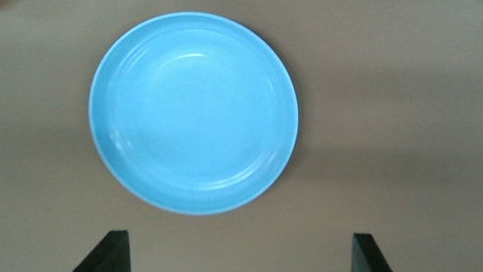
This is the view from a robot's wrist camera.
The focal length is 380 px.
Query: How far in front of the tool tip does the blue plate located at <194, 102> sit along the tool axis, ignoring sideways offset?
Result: 217 millimetres
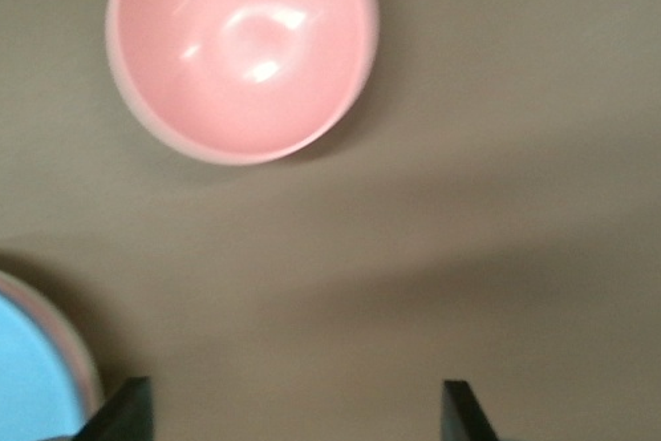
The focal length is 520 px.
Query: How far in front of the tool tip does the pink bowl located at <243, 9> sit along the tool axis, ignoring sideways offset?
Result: 159 millimetres
